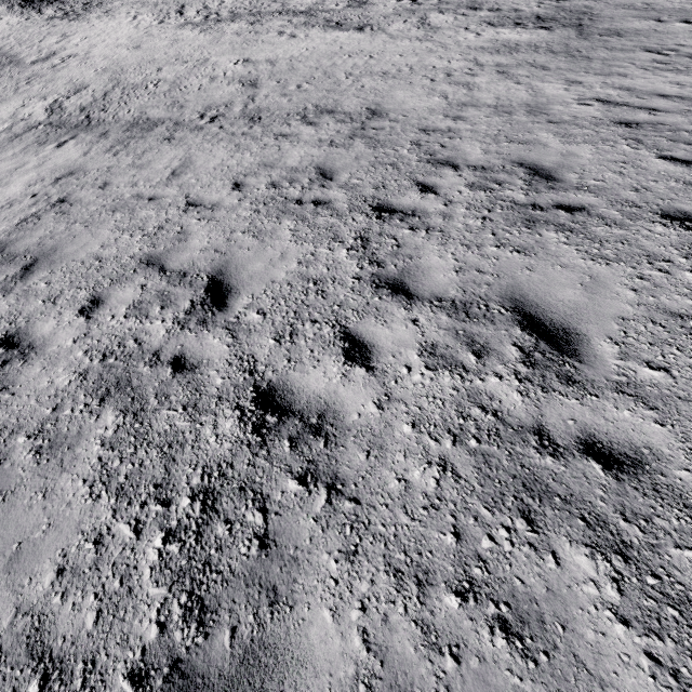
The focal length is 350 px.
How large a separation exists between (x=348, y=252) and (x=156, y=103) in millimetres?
15076

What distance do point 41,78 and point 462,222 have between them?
30.1 meters

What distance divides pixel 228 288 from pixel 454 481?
385 centimetres

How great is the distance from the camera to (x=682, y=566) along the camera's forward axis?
2.08m

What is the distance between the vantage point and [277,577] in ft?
7.55

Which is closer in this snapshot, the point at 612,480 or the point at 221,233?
the point at 612,480

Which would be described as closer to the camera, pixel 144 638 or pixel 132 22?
pixel 144 638

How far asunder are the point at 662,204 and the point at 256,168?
7.73 meters

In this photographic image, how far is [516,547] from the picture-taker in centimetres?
226

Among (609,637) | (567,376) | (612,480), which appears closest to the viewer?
(609,637)

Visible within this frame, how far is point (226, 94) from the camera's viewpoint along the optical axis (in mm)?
13812

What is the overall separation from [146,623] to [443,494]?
2.13 m

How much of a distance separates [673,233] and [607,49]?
38.3 ft

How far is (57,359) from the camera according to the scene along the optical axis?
4293 mm

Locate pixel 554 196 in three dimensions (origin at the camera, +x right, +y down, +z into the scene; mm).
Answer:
(3313, -2384, 5508)

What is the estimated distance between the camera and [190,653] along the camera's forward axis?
207 cm

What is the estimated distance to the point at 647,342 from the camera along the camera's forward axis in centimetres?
329

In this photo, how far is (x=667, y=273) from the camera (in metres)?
3.92

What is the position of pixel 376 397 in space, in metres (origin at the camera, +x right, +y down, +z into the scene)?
(0.29, 0.49, 3.28)

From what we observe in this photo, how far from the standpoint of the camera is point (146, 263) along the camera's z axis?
575 cm

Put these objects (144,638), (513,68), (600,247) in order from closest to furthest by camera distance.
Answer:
1. (144,638)
2. (600,247)
3. (513,68)

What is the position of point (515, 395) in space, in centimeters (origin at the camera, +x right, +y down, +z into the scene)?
(151, 44, 309)

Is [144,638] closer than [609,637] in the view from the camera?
No
